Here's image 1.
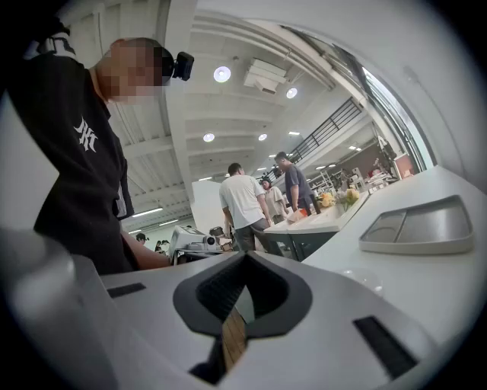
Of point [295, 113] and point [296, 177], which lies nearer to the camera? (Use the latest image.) point [296, 177]
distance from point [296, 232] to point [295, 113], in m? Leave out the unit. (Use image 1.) 6.25
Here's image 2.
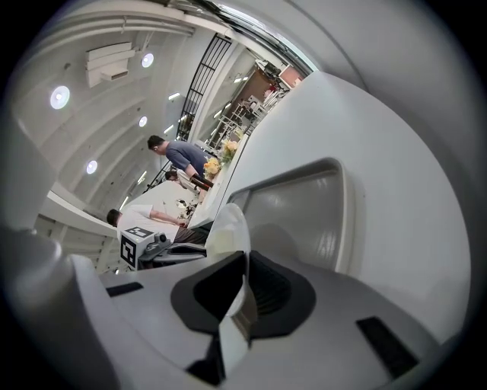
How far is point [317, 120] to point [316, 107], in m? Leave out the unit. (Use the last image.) 0.08
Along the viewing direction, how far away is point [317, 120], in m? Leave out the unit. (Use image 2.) 0.22
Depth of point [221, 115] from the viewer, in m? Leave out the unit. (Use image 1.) 4.07
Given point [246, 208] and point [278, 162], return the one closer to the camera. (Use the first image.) point [246, 208]
